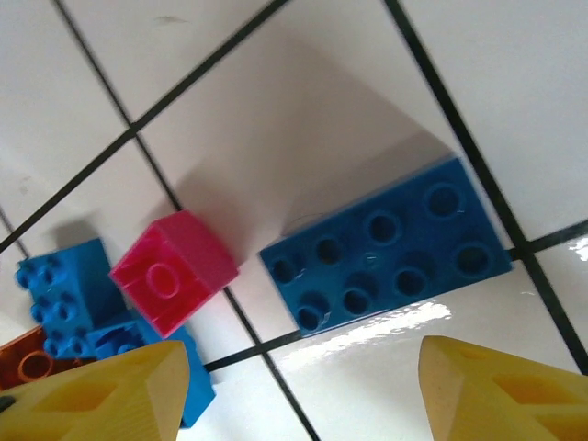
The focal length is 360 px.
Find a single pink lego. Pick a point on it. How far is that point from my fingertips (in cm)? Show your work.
Where the fingertips would meet: pixel (301, 358), depth ≈ 9.3 cm
Single pink lego: pixel (173, 271), depth ≈ 12.2 cm
Ahead = object depth − fingertip depth = 12.2 − 9.3 = 2.9 cm
Right of the fingertips ≈ -4.3 cm
Down from the fingertips ≈ -1.9 cm
Total distance = √(ahead² + right² + down²) = √(2.9² + (-4.3)² + (-1.9)²) = 5.5 cm
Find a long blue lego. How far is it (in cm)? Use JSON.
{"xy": [386, 243], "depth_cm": 9.8}
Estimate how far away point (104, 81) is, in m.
0.14
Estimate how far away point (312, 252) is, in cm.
10.8
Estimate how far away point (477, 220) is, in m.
0.09
